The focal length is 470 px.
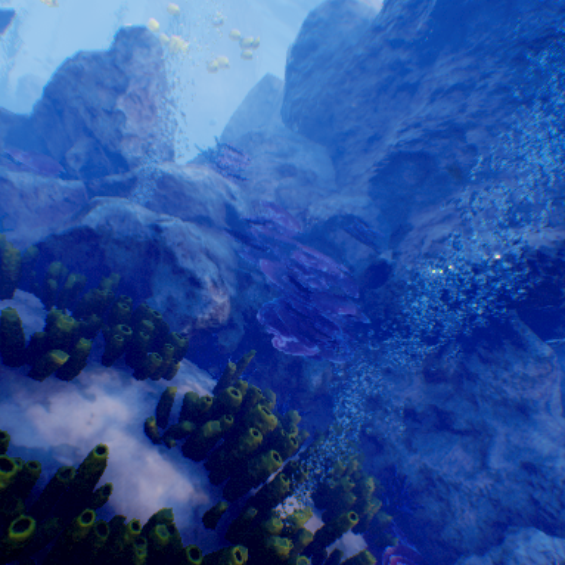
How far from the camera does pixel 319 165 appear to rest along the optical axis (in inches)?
472

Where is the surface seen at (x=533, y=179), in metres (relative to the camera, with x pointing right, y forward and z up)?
(3.60, 7.26, 1.43)

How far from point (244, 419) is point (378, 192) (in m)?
6.38

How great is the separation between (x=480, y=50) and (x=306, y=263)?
4.99 meters

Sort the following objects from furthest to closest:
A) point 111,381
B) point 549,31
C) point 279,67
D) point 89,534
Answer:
point 279,67 → point 549,31 → point 111,381 → point 89,534

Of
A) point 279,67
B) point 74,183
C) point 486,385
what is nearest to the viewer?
point 486,385

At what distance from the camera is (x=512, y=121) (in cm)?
794

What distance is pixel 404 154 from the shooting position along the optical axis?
900 cm

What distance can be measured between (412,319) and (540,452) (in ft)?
7.89

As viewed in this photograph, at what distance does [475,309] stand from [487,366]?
33.8 inches

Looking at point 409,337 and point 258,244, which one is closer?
point 409,337

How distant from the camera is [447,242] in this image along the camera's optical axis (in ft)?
22.3

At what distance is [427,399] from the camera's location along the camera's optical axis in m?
6.87

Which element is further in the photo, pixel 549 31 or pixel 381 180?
pixel 381 180

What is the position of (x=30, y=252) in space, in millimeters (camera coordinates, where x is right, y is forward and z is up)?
(-3332, 6166, 357)

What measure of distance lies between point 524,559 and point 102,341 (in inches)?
206

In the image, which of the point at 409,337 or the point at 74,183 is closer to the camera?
the point at 409,337

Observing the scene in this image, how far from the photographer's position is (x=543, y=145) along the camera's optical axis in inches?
296

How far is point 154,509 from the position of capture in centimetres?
365

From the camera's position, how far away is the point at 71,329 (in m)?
4.23

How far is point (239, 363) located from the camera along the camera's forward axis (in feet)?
18.7

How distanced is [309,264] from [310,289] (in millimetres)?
369

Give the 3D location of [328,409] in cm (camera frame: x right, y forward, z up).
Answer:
(75, 768, -214)
